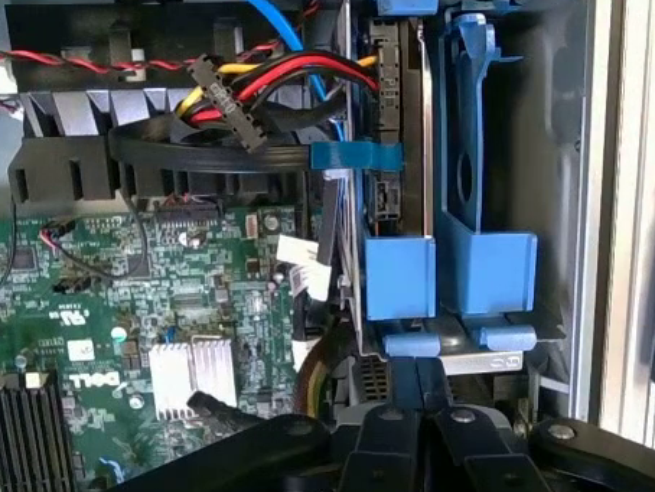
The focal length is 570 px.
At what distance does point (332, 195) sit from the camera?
234 millimetres

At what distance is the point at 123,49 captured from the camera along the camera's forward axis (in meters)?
0.205

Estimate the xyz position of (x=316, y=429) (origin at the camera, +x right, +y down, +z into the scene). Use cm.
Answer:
(-0.2, 3.3, 10.6)

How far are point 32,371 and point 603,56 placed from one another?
31.8 centimetres

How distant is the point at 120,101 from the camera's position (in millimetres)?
217

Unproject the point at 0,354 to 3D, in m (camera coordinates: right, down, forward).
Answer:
(-0.179, 0.059, 0.327)

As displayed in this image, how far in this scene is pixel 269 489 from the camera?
0.323 feet

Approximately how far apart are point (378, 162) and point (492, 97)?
8.0 centimetres

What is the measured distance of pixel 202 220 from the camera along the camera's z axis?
0.311m

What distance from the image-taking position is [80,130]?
0.224m

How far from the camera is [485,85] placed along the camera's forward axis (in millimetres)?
215

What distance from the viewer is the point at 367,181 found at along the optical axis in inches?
7.07

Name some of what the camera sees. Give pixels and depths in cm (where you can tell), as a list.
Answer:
- green motherboard (100, 328): 32.6 cm
- drive cage (560, 185): 18.3 cm
- disk (404, 126): 17.2 cm
- empty blue carrier (481, 198)

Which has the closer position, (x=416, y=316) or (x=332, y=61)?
(x=332, y=61)

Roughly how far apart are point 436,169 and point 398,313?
0.060 meters

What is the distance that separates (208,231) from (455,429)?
0.755 feet

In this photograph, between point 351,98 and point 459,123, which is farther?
point 459,123

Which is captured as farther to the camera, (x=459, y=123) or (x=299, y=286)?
(x=299, y=286)
